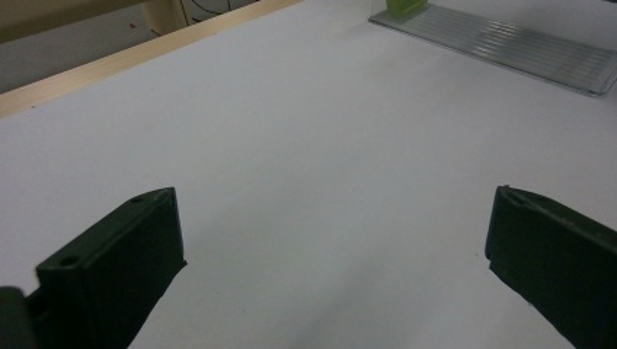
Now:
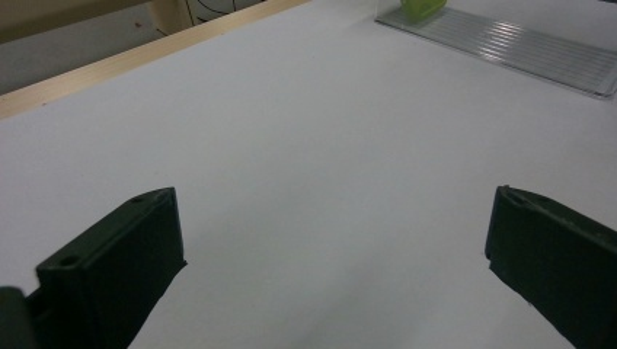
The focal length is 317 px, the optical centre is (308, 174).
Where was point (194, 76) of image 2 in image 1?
[188, 76]
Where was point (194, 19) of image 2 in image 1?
[188, 19]
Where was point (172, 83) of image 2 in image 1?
[166, 84]
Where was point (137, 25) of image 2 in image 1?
[132, 26]
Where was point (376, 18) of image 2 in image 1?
[369, 17]
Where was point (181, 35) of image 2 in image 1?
[174, 35]
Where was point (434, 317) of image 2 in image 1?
[430, 317]
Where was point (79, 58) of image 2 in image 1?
[72, 60]
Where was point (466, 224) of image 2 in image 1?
[461, 223]
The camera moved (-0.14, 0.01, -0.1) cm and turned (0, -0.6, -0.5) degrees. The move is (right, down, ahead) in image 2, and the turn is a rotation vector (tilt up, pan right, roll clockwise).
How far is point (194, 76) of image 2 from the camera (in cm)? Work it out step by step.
In image 1: (188, 76)
Lens distortion: small
Without the rotation = (188, 76) rotated by (0, 0.6, 0.5) degrees = (193, 75)
Shift in x = 193 - 194 = -1 px, too small to triangulate
Depth by eye: about 31.5 cm
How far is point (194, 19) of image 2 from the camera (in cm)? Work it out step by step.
In image 1: (188, 19)
Lens distortion: small
Without the rotation = (188, 19) rotated by (0, 0.6, 0.5) degrees = (193, 19)
Shift in x = 193 - 194 = -1 px, too small to triangulate
Depth by eye: about 157.1 cm
